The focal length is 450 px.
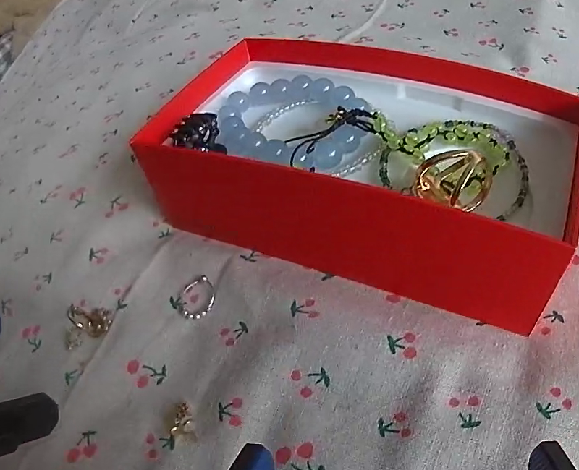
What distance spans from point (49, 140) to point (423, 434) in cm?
33.2

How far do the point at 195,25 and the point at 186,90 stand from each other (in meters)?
0.226

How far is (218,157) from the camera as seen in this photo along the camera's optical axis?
0.160 metres

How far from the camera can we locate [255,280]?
18.7 centimetres

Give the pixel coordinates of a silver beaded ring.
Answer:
(198, 296)

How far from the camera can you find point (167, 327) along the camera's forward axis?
183mm

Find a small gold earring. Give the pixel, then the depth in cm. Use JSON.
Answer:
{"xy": [180, 419], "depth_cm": 15.4}

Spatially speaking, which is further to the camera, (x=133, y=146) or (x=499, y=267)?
(x=133, y=146)

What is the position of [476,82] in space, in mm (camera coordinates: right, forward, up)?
(77, 179, 71)

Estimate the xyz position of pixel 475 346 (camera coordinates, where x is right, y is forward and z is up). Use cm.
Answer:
(6.6, 14.7, -3.9)

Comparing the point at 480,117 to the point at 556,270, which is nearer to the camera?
the point at 556,270

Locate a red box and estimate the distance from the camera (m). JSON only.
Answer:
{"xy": [357, 230], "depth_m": 0.152}

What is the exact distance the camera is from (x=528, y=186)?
154 millimetres

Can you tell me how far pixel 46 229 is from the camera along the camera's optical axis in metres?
0.237

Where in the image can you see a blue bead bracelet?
(255, 114)

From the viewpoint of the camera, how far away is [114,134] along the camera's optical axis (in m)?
0.285

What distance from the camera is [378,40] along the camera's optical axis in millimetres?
295

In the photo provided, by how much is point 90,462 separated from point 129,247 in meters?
0.103

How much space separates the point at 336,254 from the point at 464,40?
217mm

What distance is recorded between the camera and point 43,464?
147 mm

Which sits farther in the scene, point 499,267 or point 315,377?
point 315,377
